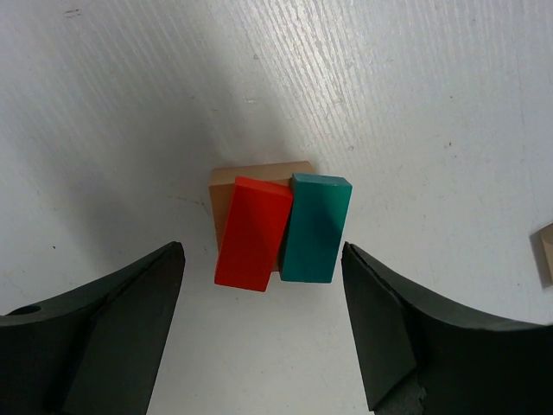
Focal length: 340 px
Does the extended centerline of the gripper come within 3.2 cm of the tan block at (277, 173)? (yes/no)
yes

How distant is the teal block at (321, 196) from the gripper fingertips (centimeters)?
The fingertips are 3.5 cm from the teal block at (321, 196).

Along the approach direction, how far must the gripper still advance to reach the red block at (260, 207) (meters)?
About 0.012 m along the axis.

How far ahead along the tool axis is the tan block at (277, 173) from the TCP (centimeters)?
3.4 cm ahead.

